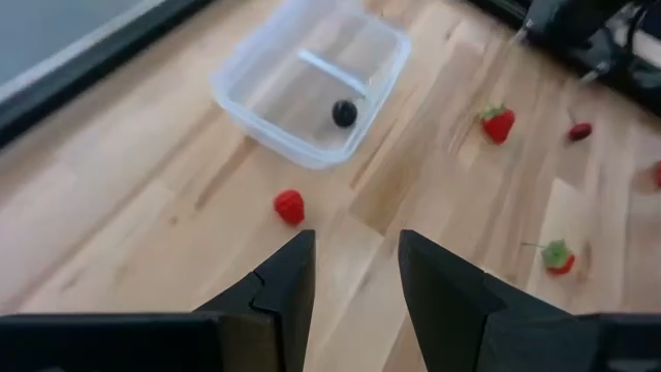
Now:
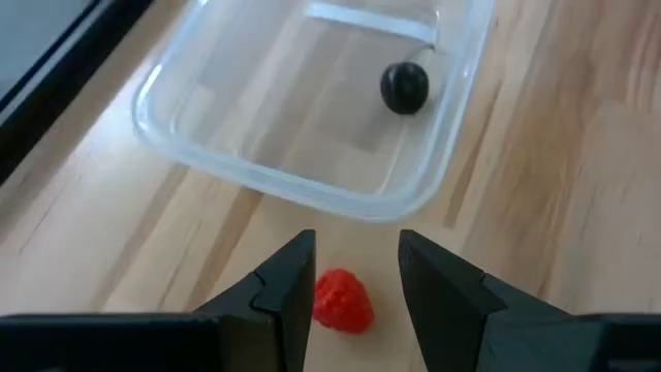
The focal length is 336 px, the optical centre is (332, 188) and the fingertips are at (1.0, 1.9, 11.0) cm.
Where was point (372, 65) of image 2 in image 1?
[329, 96]
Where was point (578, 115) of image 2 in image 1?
[424, 150]
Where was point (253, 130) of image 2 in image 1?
[260, 104]
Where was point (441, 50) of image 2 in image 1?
[367, 99]
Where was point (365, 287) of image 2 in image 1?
[303, 199]
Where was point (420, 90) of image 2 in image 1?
[351, 117]
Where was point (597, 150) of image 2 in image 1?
[428, 169]
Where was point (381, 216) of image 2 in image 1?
[323, 163]
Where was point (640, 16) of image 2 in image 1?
[464, 113]
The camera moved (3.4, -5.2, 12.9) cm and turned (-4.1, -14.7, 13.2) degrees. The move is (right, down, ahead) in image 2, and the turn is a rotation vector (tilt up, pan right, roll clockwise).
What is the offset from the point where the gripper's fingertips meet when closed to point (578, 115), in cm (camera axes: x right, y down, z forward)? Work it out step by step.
In image 1: (424, 150)
Lens distortion: small
With the camera's turn undone = (424, 150) rotated by (4.1, 14.7, -13.2) degrees = (511, 87)
Disparity in x = 511 - 578 = -67 px
Pixels from centre = 511 - 332 = 179 px
Depth = (focal length * move right - pixels from centre * move ahead) / disparity = (336 * 3.4 - 179 * 12.9) / (-67) = (1142.4 - 2309.1) / (-67) = -1166.7 / (-67) = 17.4 cm
Right of the camera: about 12.9 cm
Down from the camera: about -3.9 cm
Offset = (right, down, depth) - fingertips = (12.9, -3.9, 17.4) - (1.0, 1.9, 11.0) = (11.9, -5.8, 6.4) cm
Would closing now pinch that exact spot? no
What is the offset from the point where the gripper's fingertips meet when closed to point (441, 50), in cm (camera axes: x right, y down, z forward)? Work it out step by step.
In image 1: (367, 99)
Lens distortion: small
With the camera's turn undone = (367, 99) rotated by (4.1, 14.7, -13.2) degrees = (433, 51)
Disparity in x = 433 - 441 = -8 px, too small to triangulate
Depth by eye: about 19.5 cm
Right of the camera = (x - centre x) * depth / focal length = (441 - 332) * 19.5 / 336 = 6.3 cm
Down from the camera = (y - centre y) * depth / focal length = (50 - 188) * 19.5 / 336 = -8.0 cm
Offset = (right, down, depth) - fingertips = (6.3, -8.0, 19.5) - (1.0, 1.9, 11.0) = (5.3, -9.9, 8.5) cm
Would closing now pinch that exact spot? no
